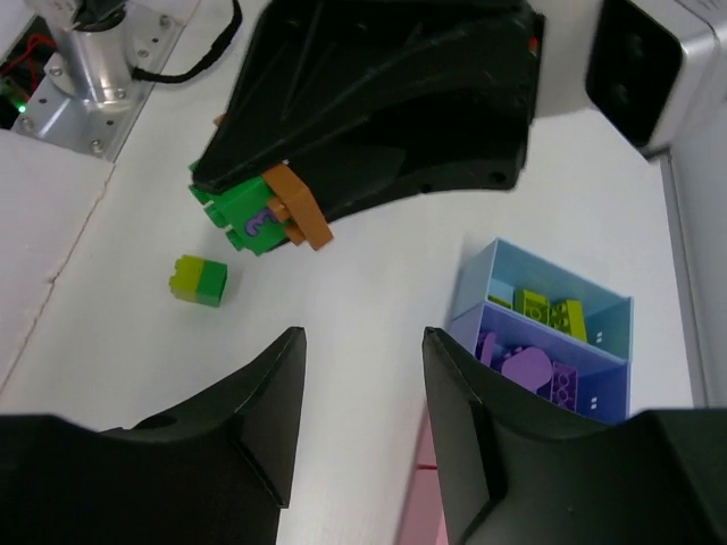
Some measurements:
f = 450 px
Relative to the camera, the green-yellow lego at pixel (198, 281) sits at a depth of 38.2 cm.
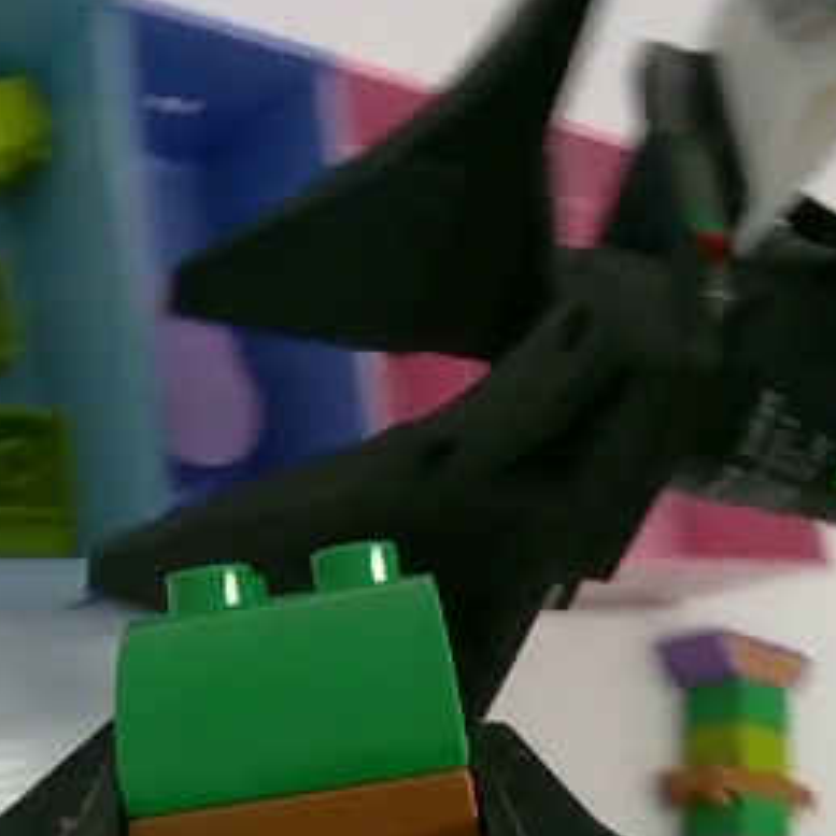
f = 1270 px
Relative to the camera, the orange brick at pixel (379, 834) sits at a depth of 11.8 cm.
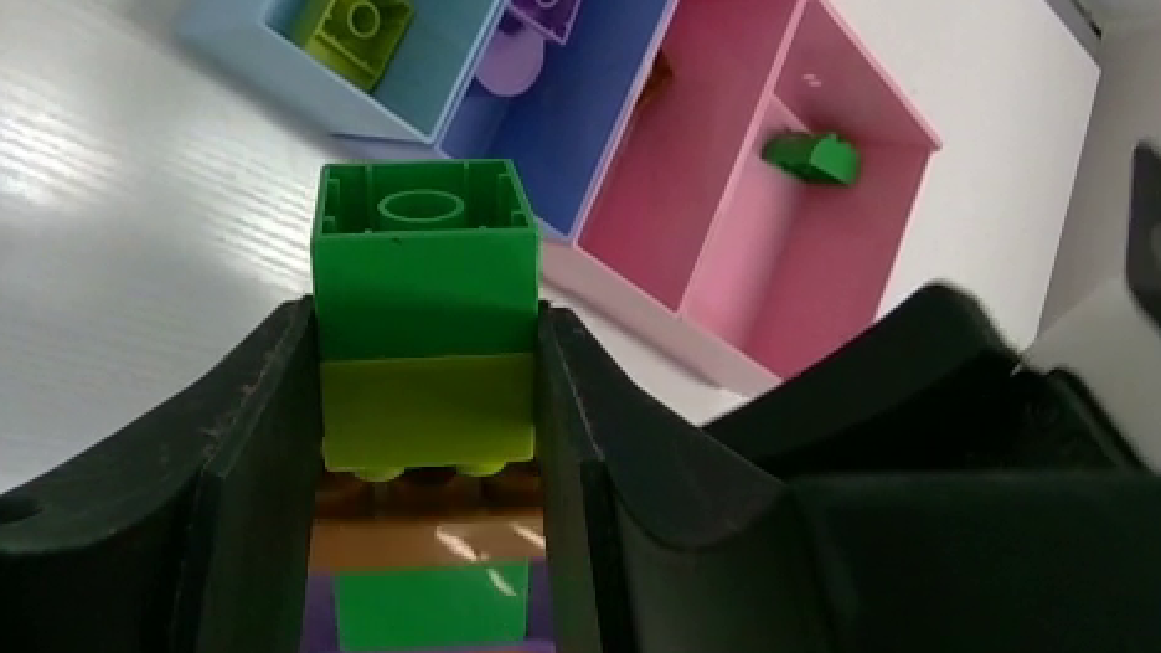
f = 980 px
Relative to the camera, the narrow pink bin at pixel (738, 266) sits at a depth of 54.3 cm.
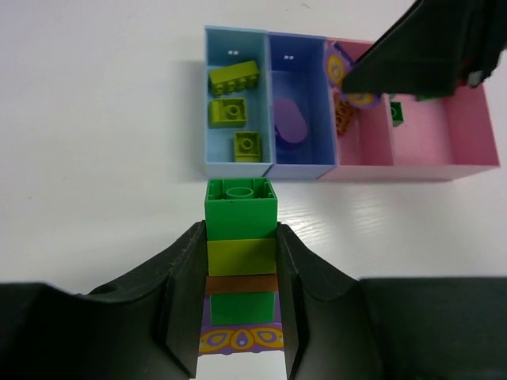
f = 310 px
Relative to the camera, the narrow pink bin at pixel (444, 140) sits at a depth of 46.5 cm.
